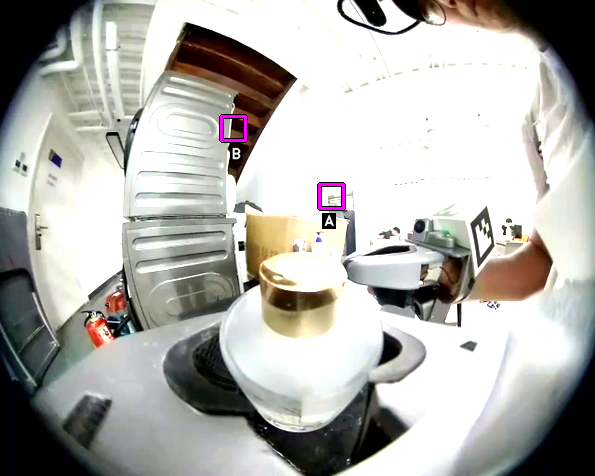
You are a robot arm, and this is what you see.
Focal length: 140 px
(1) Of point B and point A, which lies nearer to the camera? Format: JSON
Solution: {"value": "point B"}
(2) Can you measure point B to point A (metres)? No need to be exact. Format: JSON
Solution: {"value_m": 4.2}
